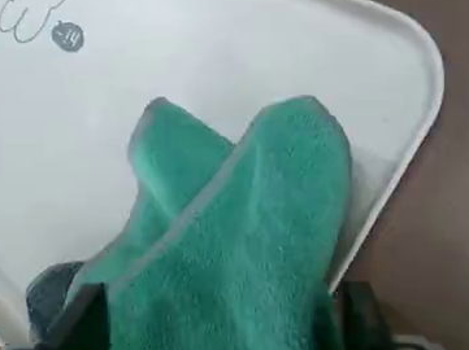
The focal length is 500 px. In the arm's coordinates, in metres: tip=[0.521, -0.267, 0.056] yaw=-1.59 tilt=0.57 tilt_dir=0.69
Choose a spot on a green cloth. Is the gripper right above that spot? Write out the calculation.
Green cloth: pixel (242, 244)
Going straight down, the gripper lands at: (228, 293)
Offset right in the image ≈ 0.002 m
Offset up in the image ≈ 0.015 m
Image right, in the arm's axes = (cos(yaw), sin(yaw)) = (cos(-1.59), sin(-1.59)) = (-0.019, -1.000)
Image up, in the arm's axes = (-sin(yaw), cos(yaw)) = (1.000, -0.019)
Move = offset right · image right + offset up · image up = 0.002 · (-0.019, -1.000) + 0.015 · (1.000, -0.019) = (0.015, -0.002) m
New position = tip + move = (0.521, -0.267) + (0.015, -0.002) = (0.536, -0.269) m
Distance to move = √(0.015² + (-0.002)²) = 0.015 m
Lined up (within 0.02 m)? 0.015 < 0.02, so yes
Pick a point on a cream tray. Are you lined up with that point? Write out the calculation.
Cream tray: pixel (100, 64)
Going straight down, the gripper lands at: (228, 293)
Offset right in the image ≈ -0.103 m
Offset up in the image ≈ 0.115 m
Image right, in the arm's axes = (cos(yaw), sin(yaw)) = (cos(-1.59), sin(-1.59)) = (-0.019, -1.000)
Image up, in the arm's axes = (-sin(yaw), cos(yaw)) = (1.000, -0.019)
Move = offset right · image right + offset up · image up = -0.103 · (-0.019, -1.000) + 0.115 · (1.000, -0.019) = (0.117, 0.101) m
New position = tip + move = (0.521, -0.267) + (0.117, 0.101) = (0.638, -0.166) m
Distance to move = √(0.117² + 0.101²) = 0.155 m
Lined up (within 0.02 m)? 0.155 ≥ 0.02, so no
